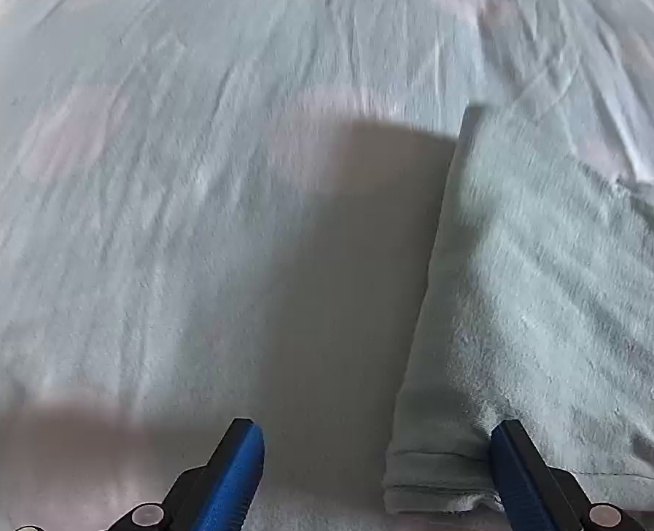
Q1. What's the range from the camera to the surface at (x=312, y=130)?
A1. It's roughly 18.9 cm from the lens.

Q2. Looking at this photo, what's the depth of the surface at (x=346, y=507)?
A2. 12.2 cm or so.

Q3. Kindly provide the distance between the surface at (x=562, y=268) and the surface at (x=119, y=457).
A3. Just about 16.4 cm.

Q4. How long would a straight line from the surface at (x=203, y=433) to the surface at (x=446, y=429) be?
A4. About 7.4 cm apart.

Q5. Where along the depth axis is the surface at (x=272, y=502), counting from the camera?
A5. About 12.2 cm from the camera.

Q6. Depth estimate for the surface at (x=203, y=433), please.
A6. About 13.2 cm.

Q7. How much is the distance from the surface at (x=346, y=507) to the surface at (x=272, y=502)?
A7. Roughly 2.3 cm.

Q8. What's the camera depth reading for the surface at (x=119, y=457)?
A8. Approximately 12.6 cm.

